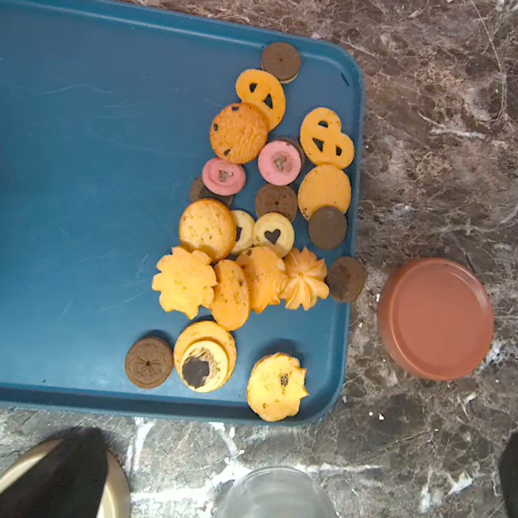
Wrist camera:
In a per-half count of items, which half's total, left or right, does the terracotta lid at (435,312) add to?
right
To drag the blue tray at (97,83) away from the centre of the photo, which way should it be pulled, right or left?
left
